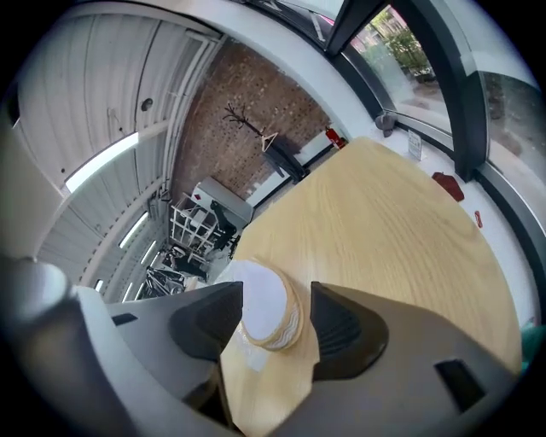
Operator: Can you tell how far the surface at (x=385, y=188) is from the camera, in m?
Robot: 0.161 m
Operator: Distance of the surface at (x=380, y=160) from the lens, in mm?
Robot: 190 mm
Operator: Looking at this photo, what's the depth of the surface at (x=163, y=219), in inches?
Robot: 170.3 in
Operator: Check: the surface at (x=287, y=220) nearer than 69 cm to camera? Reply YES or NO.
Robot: YES
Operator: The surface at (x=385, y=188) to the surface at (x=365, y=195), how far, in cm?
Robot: 3.4 cm
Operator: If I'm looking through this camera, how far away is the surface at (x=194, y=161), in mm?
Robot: 2710 mm
